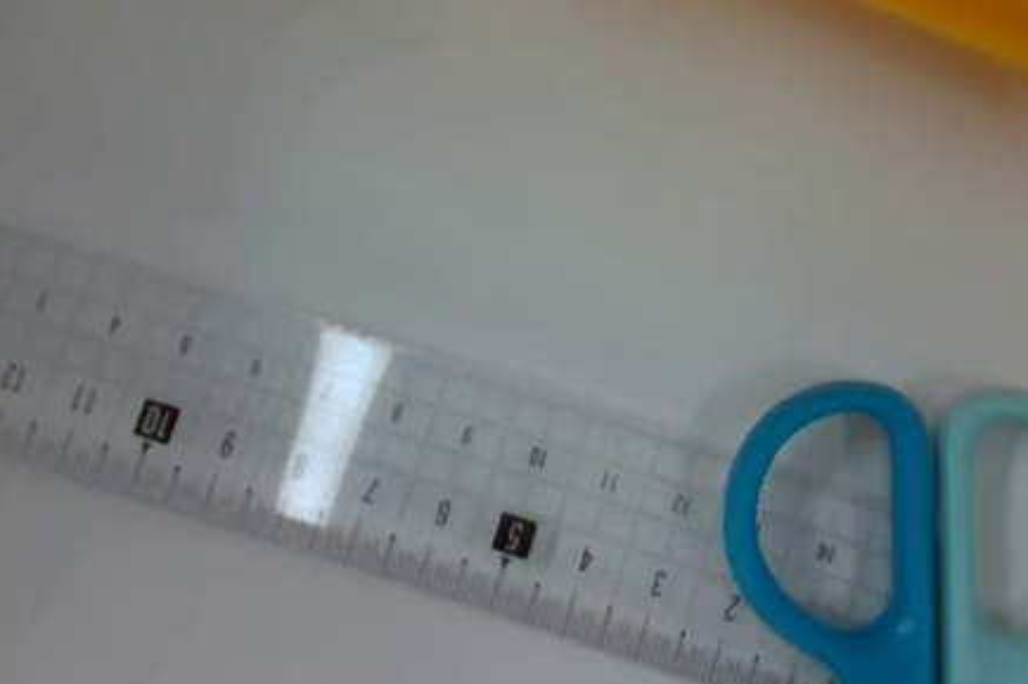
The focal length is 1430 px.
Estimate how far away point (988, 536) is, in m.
0.185
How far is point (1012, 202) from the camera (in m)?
0.194
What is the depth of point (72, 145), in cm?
20.5
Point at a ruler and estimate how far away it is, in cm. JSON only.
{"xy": [550, 512], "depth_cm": 18.7}
